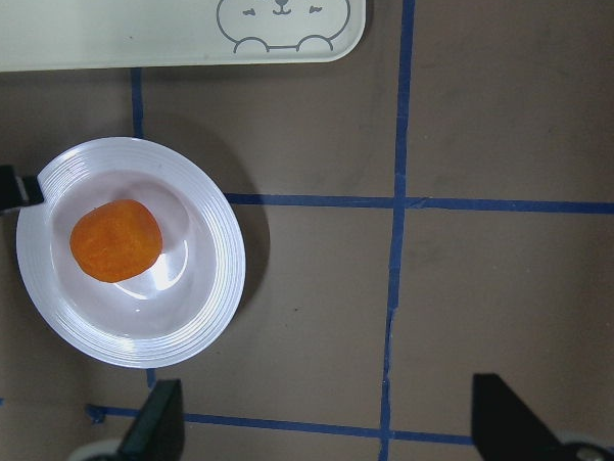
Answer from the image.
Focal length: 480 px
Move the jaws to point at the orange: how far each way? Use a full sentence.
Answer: To line the gripper up with the orange, it should move 15.9 cm left and 0.9 cm up.
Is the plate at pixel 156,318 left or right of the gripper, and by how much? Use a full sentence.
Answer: The lateral move that lines the hand up with the plate at pixel 156,318 is 14.4 cm left.
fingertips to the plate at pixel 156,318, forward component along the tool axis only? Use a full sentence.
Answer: Moving straight along its axis, the tool tip reaches the level of the plate at pixel 156,318 after 30.5 cm.
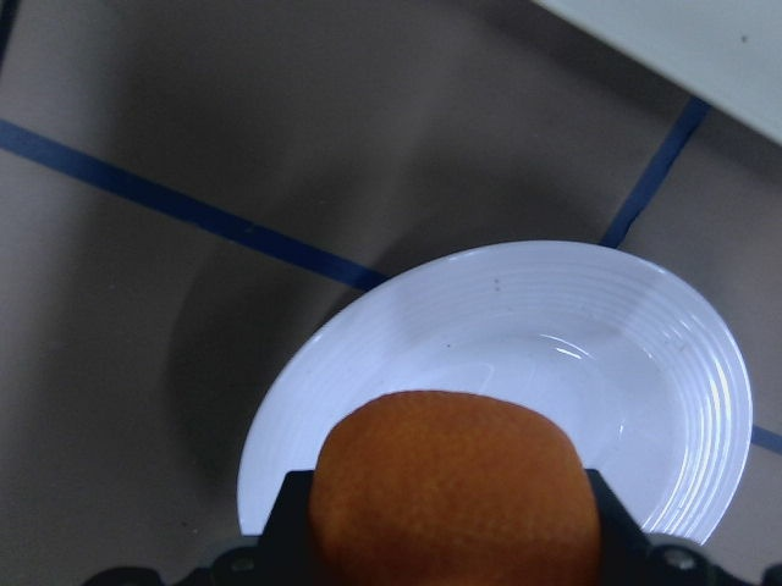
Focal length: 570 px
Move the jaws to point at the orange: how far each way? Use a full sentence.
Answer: To line the gripper up with the orange, it should move 0.2 cm right and 1.5 cm up.
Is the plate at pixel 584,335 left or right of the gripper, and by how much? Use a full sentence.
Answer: The lateral move that lines the hand up with the plate at pixel 584,335 is 6.7 cm right.
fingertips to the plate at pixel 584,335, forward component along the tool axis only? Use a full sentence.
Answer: Moving straight along its axis, the tool tip reaches the level of the plate at pixel 584,335 after 8.2 cm.
